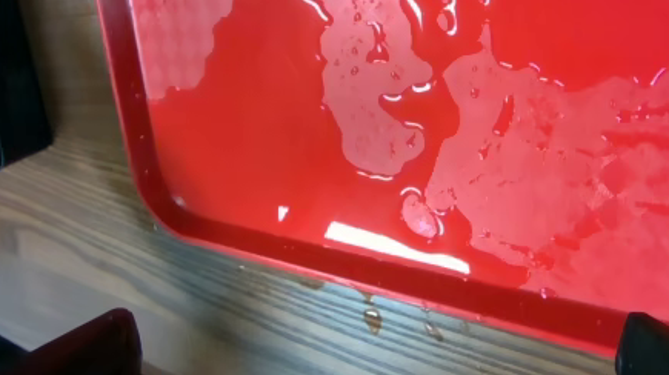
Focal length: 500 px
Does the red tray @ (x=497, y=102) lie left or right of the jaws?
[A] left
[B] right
B
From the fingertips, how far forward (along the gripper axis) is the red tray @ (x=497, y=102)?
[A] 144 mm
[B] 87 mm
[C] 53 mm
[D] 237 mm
A
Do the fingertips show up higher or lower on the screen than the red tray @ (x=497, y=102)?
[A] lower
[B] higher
A
